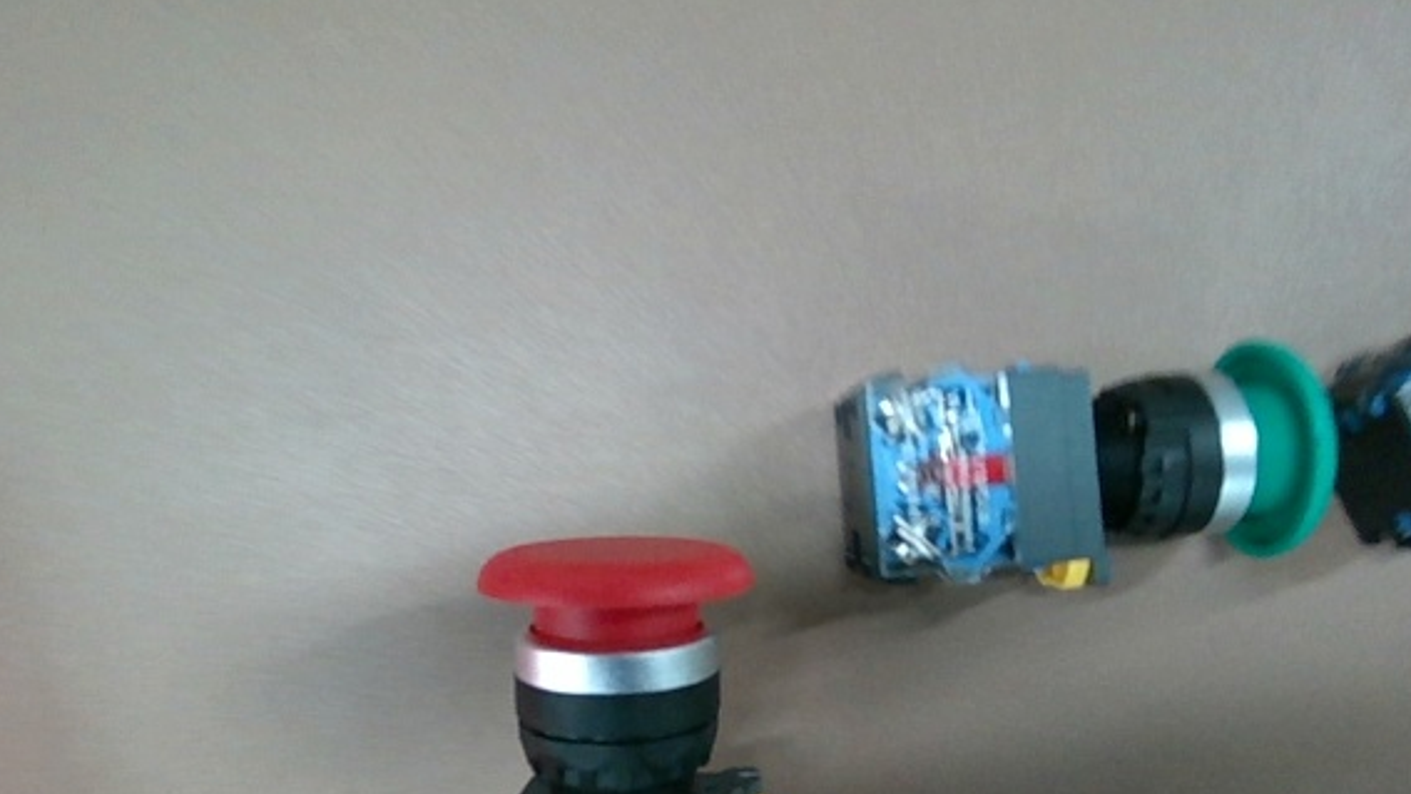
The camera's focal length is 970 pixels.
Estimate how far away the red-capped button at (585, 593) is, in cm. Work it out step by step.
True span ≈ 3.5 cm
Opposite edges: (484, 593), (740, 593)
Span in the image = 740 − 484 = 256 px
Distance = focal length × true span ÷ span in the image = 970 × 3.5 ÷ 256 = 13.3 cm
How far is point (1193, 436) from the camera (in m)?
0.160
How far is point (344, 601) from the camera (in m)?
0.181
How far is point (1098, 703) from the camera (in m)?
0.190
